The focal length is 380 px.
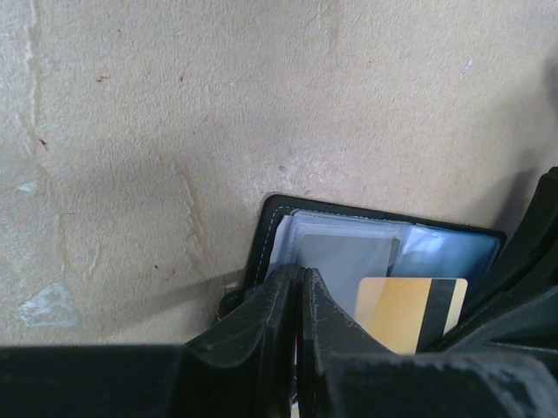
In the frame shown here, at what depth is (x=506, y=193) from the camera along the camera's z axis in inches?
8.06

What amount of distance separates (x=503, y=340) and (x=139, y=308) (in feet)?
0.544

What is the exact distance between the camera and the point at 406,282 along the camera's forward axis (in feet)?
0.569

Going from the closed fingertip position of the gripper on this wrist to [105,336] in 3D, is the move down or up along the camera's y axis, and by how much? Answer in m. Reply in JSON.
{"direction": "down", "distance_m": 0.020}

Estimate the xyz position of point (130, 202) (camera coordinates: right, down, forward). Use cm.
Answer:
(-4.8, -0.2, 12.7)

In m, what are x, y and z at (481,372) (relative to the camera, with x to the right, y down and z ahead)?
(0.017, 0.014, 0.030)

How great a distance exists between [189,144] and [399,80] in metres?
0.088

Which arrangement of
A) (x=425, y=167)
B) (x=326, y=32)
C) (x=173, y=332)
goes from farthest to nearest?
(x=425, y=167), (x=173, y=332), (x=326, y=32)

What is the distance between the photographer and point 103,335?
0.140m

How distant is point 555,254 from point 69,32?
0.659 ft

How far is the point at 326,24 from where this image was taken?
13.0 cm

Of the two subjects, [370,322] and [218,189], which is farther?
[370,322]

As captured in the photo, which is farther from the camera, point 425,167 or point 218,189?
point 425,167

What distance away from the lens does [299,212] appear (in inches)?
5.86

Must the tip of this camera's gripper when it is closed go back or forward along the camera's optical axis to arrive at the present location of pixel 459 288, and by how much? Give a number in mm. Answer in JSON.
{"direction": "forward", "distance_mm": 26}

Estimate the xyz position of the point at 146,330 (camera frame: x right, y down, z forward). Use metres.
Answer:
(-0.050, 0.046, 0.146)

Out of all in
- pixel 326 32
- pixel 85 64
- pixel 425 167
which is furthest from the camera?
pixel 425 167

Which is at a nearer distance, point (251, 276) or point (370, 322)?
point (251, 276)

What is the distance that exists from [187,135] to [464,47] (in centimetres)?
12.3

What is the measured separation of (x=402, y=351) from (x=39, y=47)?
7.27 inches

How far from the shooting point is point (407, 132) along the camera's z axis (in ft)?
0.527

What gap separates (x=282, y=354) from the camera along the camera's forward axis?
99mm

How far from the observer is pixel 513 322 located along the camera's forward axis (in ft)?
0.550

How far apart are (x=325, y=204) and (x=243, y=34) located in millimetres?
70

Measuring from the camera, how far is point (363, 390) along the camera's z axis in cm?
3.0

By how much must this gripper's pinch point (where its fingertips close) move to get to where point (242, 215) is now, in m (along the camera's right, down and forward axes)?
(-0.021, -0.023, -0.004)

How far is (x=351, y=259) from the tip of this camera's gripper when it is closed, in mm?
29
